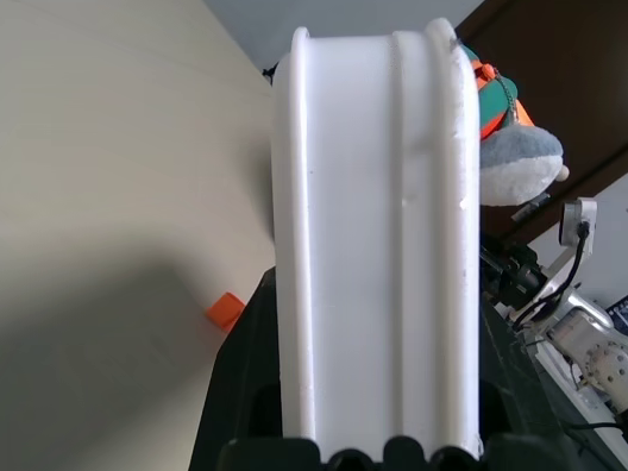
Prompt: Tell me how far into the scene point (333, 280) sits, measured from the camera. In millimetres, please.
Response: 70 millimetres.

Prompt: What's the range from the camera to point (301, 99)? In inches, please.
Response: 2.7 inches.

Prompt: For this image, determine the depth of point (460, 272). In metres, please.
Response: 0.068 metres.

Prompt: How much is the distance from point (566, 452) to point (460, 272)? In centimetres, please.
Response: 2.8 centimetres.

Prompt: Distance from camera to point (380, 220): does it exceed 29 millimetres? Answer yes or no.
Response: Yes.

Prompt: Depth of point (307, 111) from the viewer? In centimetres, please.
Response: 7.0 centimetres.

